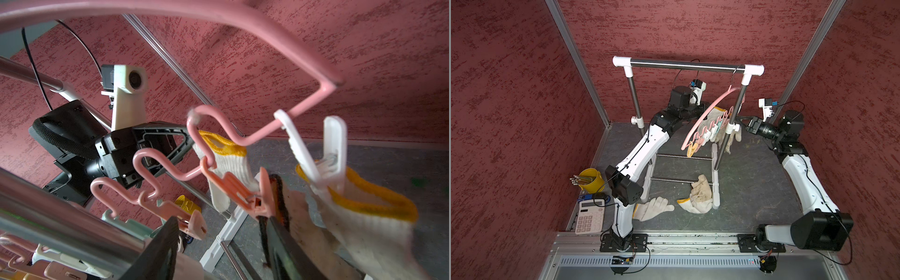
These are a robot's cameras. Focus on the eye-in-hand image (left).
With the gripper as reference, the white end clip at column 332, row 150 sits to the right.
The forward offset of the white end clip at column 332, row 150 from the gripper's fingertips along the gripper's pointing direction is 0.025 m.
